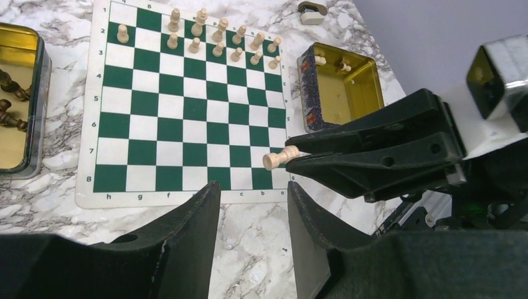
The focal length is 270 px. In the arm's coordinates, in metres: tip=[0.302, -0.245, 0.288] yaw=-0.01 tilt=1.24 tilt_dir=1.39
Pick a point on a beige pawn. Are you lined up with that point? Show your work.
Beige pawn: pixel (272, 159)
Going straight down, the gripper lands at: (174, 222)
Offset right in the image ≈ 0.041 m
Offset up in the image ≈ 0.037 m
Image right, in the arm's axes = (cos(yaw), sin(yaw)) = (cos(-0.01), sin(-0.01)) = (1.000, -0.010)
Image up, in the arm's axes = (-sin(yaw), cos(yaw)) = (0.010, 1.000)
Move = offset right * image right + offset up * image up = 0.041 * (1.000, -0.010) + 0.037 * (0.010, 1.000) = (0.041, 0.037) m
Target = tip + move = (0.302, -0.245) + (0.041, 0.037) = (0.343, -0.208) m
Length of the move = sqrt(0.041^2 + 0.037^2) = 0.055 m
Lined up (within 0.02 m)? 0.055 >= 0.02, so no
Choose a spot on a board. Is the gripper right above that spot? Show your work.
Board: pixel (189, 112)
Going straight down, the gripper lands at: (174, 222)
Offset right in the image ≈ 0.004 m
Offset up in the image ≈ 0.169 m
Image right, in the arm's axes = (cos(yaw), sin(yaw)) = (cos(-0.01), sin(-0.01)) = (1.000, -0.010)
Image up, in the arm's axes = (-sin(yaw), cos(yaw)) = (0.010, 1.000)
Move = offset right * image right + offset up * image up = 0.004 * (1.000, -0.010) + 0.169 * (0.010, 1.000) = (0.006, 0.169) m
Target = tip + move = (0.302, -0.245) + (0.006, 0.169) = (0.308, -0.076) m
Length of the move = sqrt(0.006^2 + 0.169^2) = 0.169 m
Lined up (within 0.02 m)? 0.169 >= 0.02, so no
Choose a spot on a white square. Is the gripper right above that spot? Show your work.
White square: pixel (113, 146)
Going straight down, the gripper lands at: (174, 222)
Offset right in the image ≈ -0.092 m
Offset up in the image ≈ 0.097 m
Image right, in the arm's axes = (cos(yaw), sin(yaw)) = (cos(-0.01), sin(-0.01)) = (1.000, -0.010)
Image up, in the arm's axes = (-sin(yaw), cos(yaw)) = (0.010, 1.000)
Move = offset right * image right + offset up * image up = -0.092 * (1.000, -0.010) + 0.097 * (0.010, 1.000) = (-0.091, 0.098) m
Target = tip + move = (0.302, -0.245) + (-0.091, 0.098) = (0.211, -0.147) m
Length of the move = sqrt((-0.091)^2 + 0.098^2) = 0.134 m
Lined up (within 0.02 m)? 0.134 >= 0.02, so no
